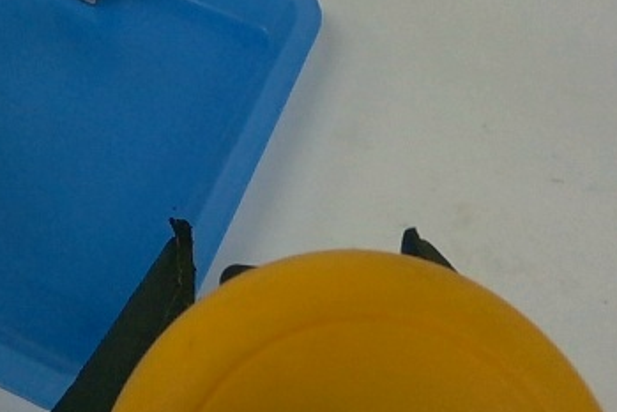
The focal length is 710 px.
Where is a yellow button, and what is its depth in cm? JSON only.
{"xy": [359, 395], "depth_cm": 6.3}
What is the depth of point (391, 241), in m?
0.349
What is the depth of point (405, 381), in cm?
6.1
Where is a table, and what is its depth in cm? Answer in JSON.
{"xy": [536, 68], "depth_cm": 43.4}
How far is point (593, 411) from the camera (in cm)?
6.9
